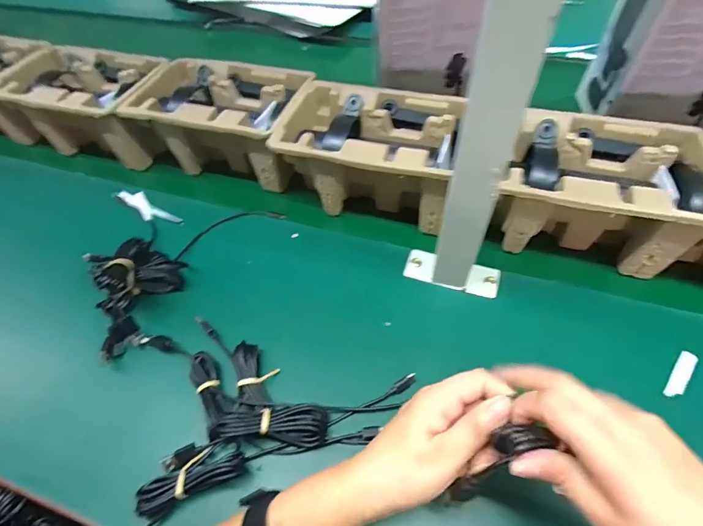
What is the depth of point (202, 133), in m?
0.490
